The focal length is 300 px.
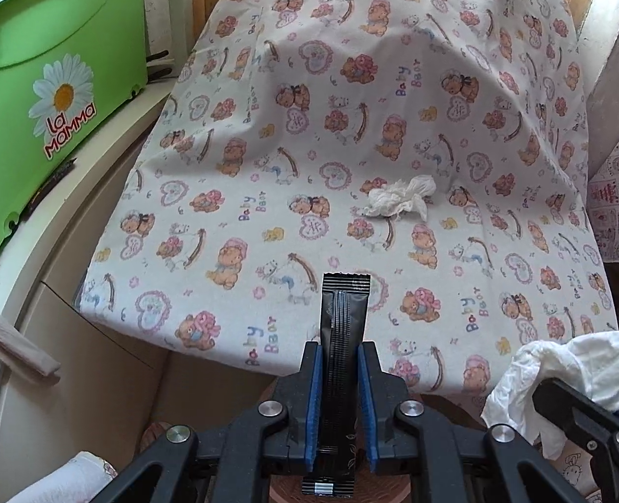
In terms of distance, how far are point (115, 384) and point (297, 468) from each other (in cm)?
46.8

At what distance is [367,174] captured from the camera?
30.1 cm

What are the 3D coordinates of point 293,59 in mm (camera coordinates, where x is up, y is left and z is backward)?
(187, 20, -249)

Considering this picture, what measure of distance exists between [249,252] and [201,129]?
17.0 cm

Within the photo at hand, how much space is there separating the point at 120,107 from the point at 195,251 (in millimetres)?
341

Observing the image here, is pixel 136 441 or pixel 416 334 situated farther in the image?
pixel 136 441

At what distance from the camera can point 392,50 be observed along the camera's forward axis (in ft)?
0.728

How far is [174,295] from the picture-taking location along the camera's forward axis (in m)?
0.213

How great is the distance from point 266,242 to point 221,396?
0.441 m

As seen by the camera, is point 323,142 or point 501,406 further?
point 323,142

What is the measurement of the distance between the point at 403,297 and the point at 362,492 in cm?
34.9

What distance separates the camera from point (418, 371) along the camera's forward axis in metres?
0.184

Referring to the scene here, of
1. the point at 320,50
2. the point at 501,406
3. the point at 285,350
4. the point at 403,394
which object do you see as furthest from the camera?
the point at 320,50

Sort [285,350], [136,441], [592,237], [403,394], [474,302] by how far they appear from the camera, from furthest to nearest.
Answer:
[136,441] > [592,237] > [474,302] > [285,350] > [403,394]

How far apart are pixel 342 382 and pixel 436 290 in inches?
5.93

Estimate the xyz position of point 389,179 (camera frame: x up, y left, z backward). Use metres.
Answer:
(0.075, -0.082, -0.299)

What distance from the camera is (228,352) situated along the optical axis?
191 mm

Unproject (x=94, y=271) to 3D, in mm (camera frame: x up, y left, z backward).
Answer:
(-13, 196, -221)

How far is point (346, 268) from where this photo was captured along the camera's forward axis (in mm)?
234

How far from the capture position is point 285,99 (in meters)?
0.280

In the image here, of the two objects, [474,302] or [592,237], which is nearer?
[474,302]

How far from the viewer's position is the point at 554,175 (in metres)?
0.266

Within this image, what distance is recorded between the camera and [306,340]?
19.8cm
